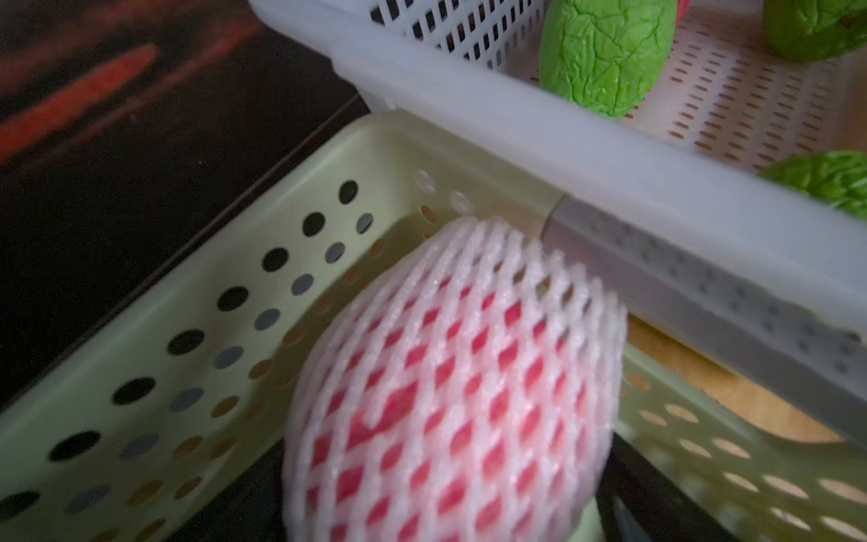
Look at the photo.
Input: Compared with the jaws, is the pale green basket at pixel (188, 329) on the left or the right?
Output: left
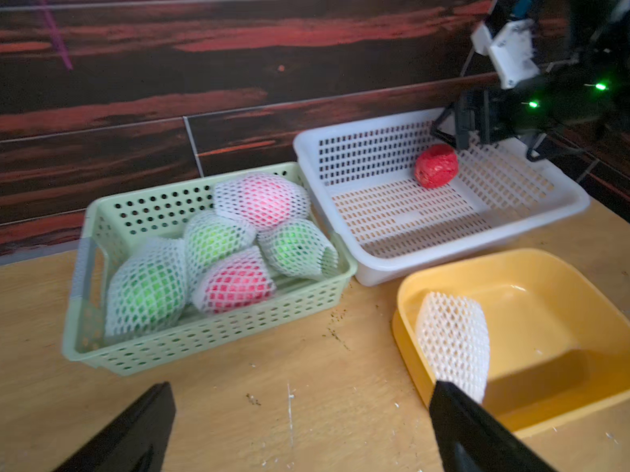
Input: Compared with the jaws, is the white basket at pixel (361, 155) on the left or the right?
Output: right
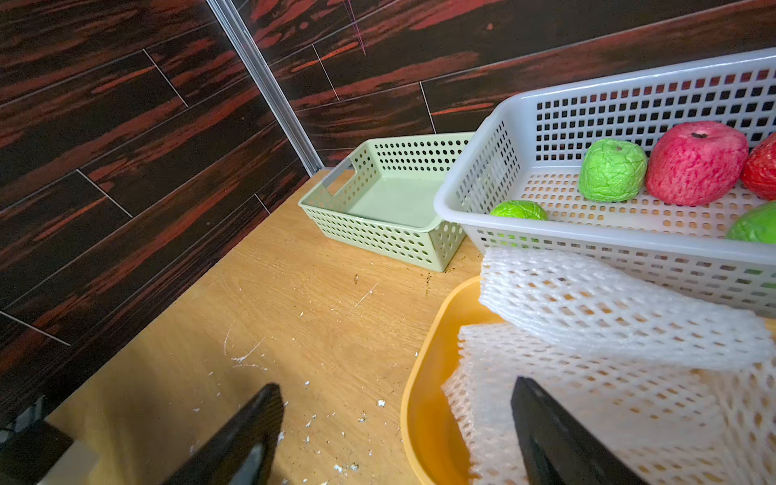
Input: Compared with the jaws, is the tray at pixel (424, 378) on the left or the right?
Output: right
